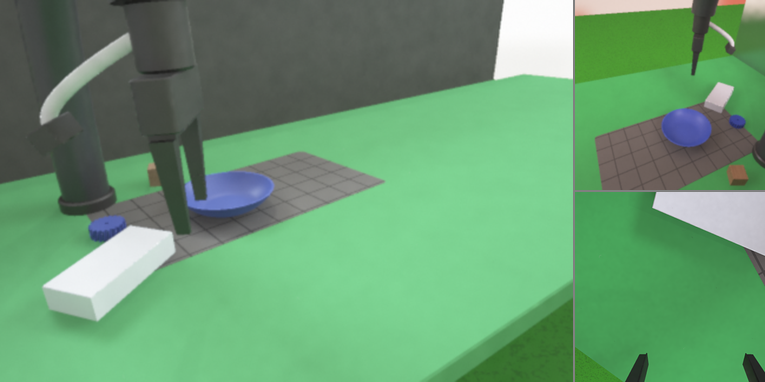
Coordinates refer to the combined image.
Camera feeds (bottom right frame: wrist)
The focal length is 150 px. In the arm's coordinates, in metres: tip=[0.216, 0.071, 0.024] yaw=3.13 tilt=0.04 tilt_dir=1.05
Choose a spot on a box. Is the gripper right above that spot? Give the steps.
Box: pixel (748, 217)
Going straight down, the gripper lands at: (693, 295)
Gap right in the picture ≈ 0.044 m
Gap up in the picture ≈ 0.101 m
Picture right, in the arm's axes = (cos(yaw), sin(yaw)) = (cos(3.13), sin(3.13)) = (-1.000, 0.012)
Picture up, in the arm's axes = (-sin(yaw), cos(yaw)) = (-0.012, -1.000)
Move = gap right · picture right + gap up · picture up = 0.044 · (-1.000, 0.012) + 0.101 · (-0.012, -1.000) = (-0.045, -0.100) m
Goal = tip + move = (0.216, 0.071) + (-0.045, -0.100) = (0.171, -0.029) m
Distance to move = √((-0.045)² + (-0.100)²) = 0.110 m
Lined up (within 0.02 m)? 0.110 ≥ 0.02, so no
